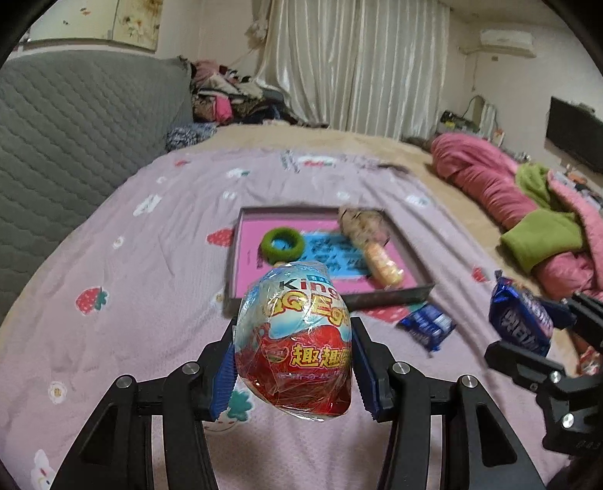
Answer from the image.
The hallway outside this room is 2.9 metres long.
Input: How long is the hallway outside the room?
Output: 2.9 metres
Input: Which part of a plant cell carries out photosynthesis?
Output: The chloroplast
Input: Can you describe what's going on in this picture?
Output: Black robot grippers hold a colourful wrapped egg-shaped treat above a bed with a strawberry-print cover, where a shallow tray holds a green ring and packaged items, and another gripper on the right holds a blue packet.
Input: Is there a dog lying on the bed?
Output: No, there is no dog on the bed.
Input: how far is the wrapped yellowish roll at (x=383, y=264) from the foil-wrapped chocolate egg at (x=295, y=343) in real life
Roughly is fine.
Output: roughly 30 cm
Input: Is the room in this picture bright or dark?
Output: Bright
